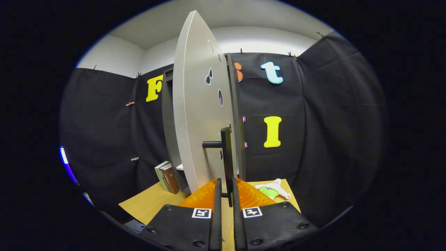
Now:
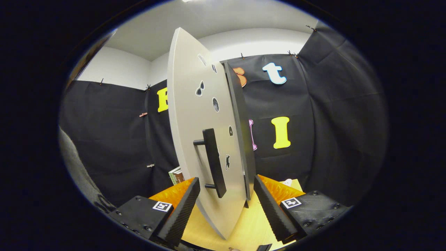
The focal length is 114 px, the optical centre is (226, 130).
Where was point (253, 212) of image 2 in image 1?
hidden
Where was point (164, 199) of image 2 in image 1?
on the gripper
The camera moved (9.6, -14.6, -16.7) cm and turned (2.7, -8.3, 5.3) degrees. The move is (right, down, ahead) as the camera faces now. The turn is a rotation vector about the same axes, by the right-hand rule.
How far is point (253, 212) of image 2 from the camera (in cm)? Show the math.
In image 1: hidden, so can't triangulate
Depth ≈ 48.1 cm
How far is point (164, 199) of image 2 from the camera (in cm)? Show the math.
In image 1: it moves with the camera, so can't triangulate
Depth ≈ 7.9 cm
